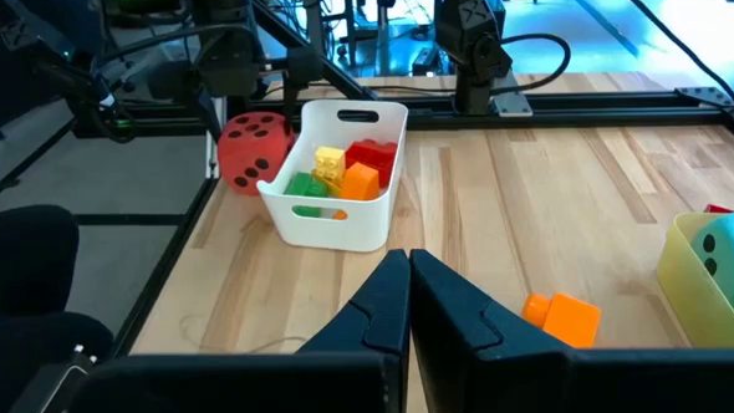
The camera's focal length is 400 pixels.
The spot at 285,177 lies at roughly 478 mm from the camera.
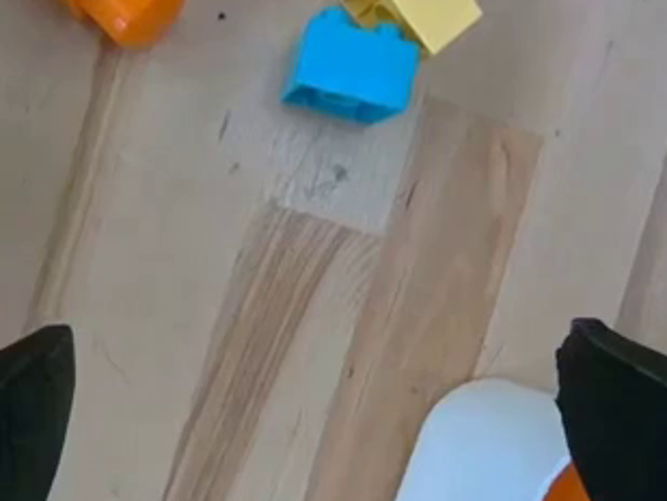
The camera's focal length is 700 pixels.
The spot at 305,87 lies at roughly 193 mm from the camera.
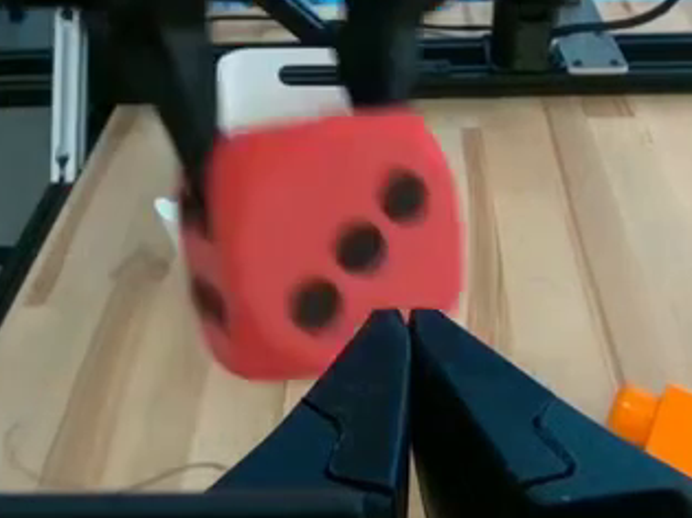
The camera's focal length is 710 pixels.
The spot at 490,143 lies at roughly 561 mm from the camera.
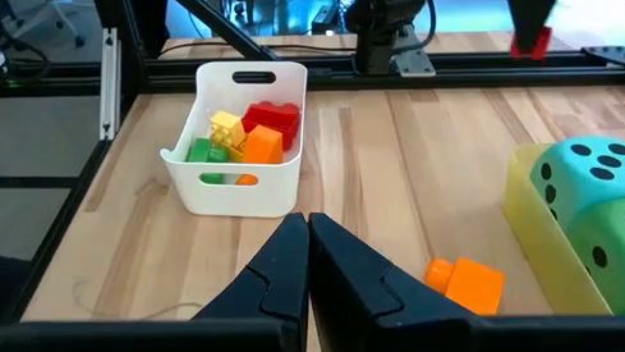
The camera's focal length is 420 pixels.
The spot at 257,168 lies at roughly 382 mm from the camera.
